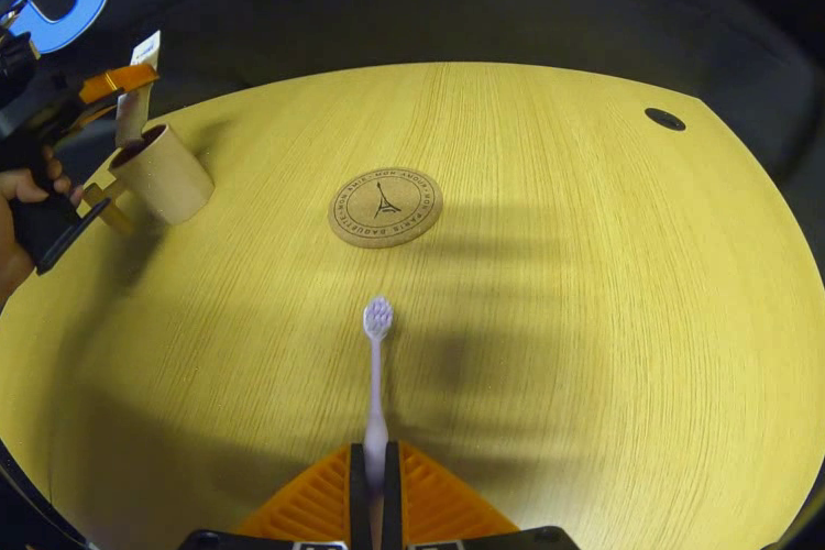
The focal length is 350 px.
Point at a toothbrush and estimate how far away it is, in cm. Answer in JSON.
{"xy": [381, 310], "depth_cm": 20.6}
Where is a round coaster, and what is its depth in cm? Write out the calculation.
Location: (385, 208)
Endpoints: (329, 213), (441, 202)
Apparent span = √((441 - 329)² + (213 - 202)²) = 113 px
Real span ≈ 9.1 cm
Depth = focal length · real span / apparent span = 350 · 9.1 / 113 = 28.2 cm
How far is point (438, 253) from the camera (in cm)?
24.0
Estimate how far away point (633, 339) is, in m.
0.17
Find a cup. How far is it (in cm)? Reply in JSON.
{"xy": [155, 167], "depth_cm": 27.7}
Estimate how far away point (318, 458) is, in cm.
18.8
